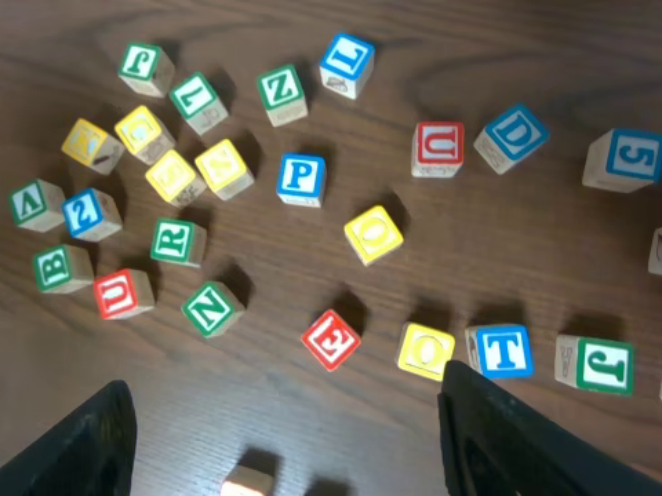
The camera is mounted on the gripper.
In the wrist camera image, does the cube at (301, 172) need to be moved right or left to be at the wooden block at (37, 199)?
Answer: left
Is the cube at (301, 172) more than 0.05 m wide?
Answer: No
